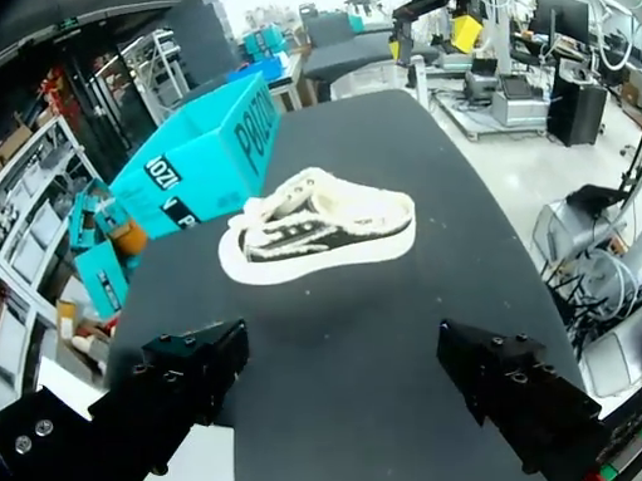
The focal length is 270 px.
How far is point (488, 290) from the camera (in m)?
0.263
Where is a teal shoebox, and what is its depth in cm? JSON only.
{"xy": [201, 165], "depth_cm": 36.7}
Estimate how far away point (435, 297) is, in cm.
27.6
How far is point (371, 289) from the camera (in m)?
0.300
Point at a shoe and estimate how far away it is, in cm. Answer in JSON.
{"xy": [322, 221], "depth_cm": 26.8}
